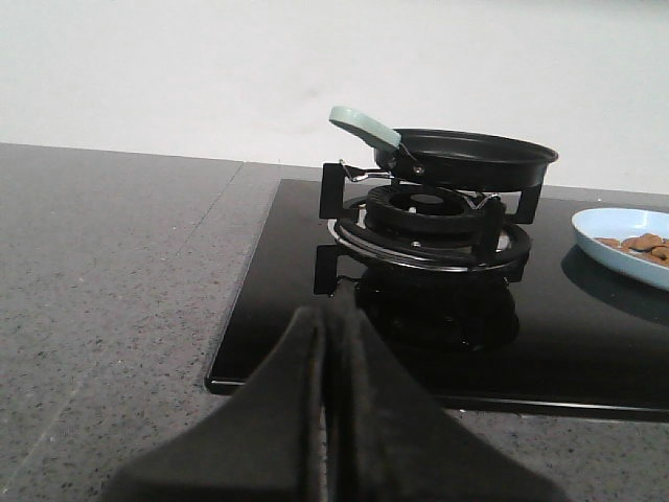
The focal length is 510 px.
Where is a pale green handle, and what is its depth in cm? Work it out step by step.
Position in the image: (377, 135)
Edge pixels: (331, 110), (397, 146)
Apparent span = sqrt((397 - 331)**2 + (146 - 110)**2) = 75 px
True span ~ 5.6 cm
Distance = focal length * true span / apparent span = 510 * 5.6 / 75 = 38.1 cm
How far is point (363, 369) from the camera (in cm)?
9.1
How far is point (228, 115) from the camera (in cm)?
70.8
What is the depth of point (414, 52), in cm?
68.2
